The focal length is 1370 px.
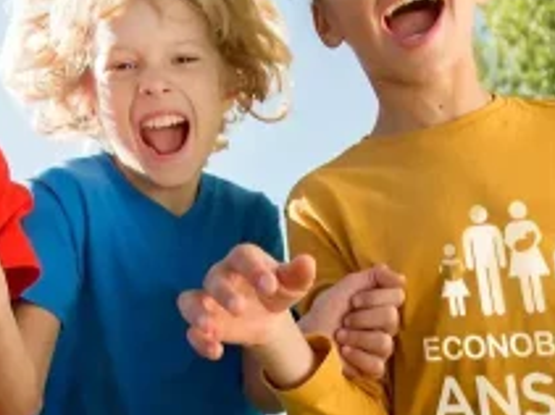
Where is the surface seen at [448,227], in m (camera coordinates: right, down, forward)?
(0.29, 0.03, 2.31)

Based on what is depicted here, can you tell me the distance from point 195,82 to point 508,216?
0.72 m

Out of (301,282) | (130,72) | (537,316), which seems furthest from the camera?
(130,72)

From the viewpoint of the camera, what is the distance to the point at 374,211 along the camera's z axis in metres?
2.36

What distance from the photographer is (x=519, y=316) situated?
224cm

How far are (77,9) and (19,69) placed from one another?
26cm

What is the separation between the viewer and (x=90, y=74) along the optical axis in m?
2.79

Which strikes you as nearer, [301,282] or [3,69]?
[301,282]

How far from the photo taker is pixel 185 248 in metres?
2.58

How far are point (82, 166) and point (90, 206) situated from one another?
109 mm

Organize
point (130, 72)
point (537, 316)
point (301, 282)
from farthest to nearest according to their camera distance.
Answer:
point (130, 72) > point (537, 316) > point (301, 282)

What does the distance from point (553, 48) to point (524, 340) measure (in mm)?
14512

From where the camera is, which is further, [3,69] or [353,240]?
[3,69]

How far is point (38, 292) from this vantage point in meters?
2.28

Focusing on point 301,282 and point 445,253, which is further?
point 445,253

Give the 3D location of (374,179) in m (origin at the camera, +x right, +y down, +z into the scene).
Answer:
(0.17, -0.05, 2.40)

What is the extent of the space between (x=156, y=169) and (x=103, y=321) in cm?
33

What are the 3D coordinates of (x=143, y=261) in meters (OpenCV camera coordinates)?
(-0.25, 0.10, 2.52)

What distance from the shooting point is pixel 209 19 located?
276 centimetres

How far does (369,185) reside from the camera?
2.39 meters

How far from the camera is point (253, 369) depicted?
2.33 m

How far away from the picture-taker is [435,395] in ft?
7.28

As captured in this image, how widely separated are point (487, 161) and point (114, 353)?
74 cm
